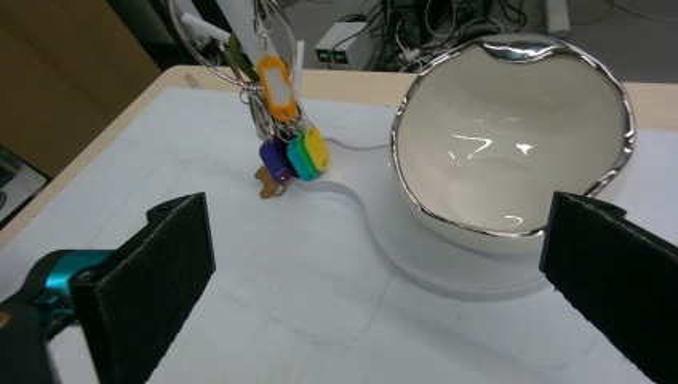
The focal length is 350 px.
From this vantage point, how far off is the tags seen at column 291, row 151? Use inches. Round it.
approximately 11 in
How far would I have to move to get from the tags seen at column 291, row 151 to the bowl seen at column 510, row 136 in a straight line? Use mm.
approximately 168 mm
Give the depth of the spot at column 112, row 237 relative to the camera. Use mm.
approximately 380 mm
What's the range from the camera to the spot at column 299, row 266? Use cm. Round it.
approximately 29 cm
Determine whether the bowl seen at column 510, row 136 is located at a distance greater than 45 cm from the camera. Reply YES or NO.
NO
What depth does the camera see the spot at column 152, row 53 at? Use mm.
approximately 2159 mm
